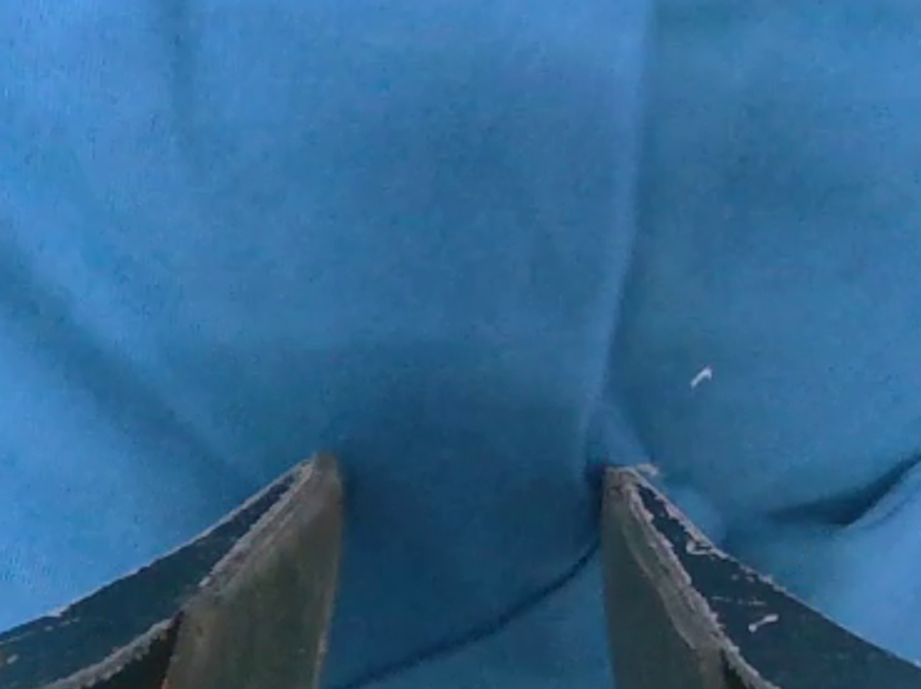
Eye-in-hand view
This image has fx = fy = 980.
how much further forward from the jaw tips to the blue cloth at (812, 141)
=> approximately 54 mm
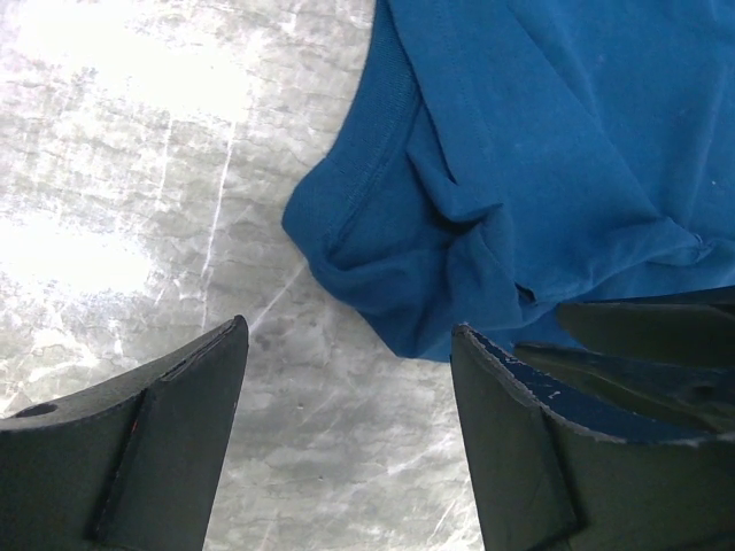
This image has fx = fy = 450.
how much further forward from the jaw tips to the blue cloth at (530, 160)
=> approximately 100 mm
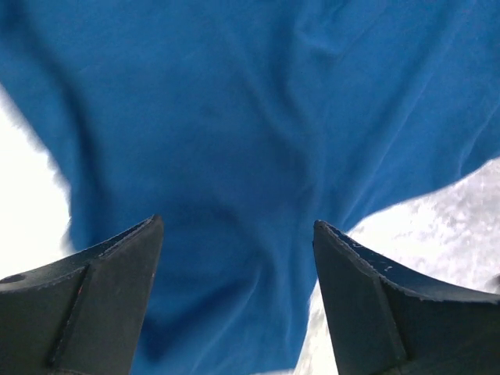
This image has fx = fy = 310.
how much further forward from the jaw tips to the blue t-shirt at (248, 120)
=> approximately 92 mm
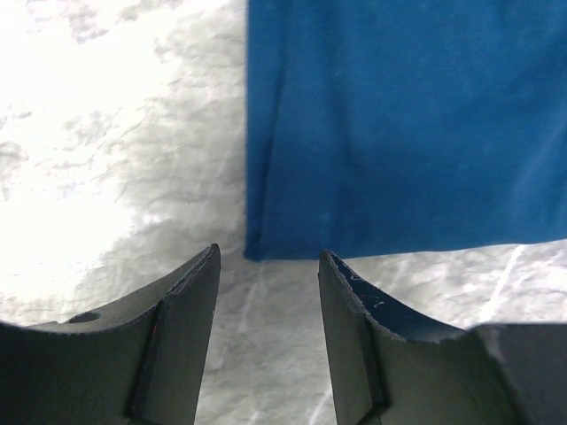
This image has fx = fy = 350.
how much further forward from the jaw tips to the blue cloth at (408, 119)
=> approximately 62 mm
